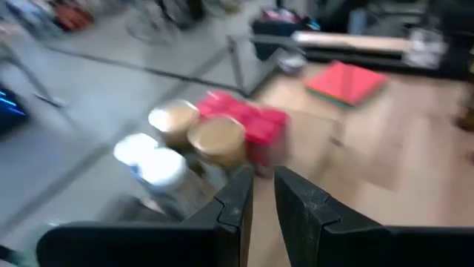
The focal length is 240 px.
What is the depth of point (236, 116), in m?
0.34
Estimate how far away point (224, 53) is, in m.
2.79
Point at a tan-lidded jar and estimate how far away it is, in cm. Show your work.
Location: (172, 118)
Endpoints: (160, 135), (196, 108)
Size in the image = sqrt((196 - 160)^2 + (135 - 108)^2) = 45 px
Physical size: about 5.8 cm
Depth = focal length * physical size / size in the image = 240 * 5.8 / 45 = 30.9 cm
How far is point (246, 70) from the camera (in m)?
2.38
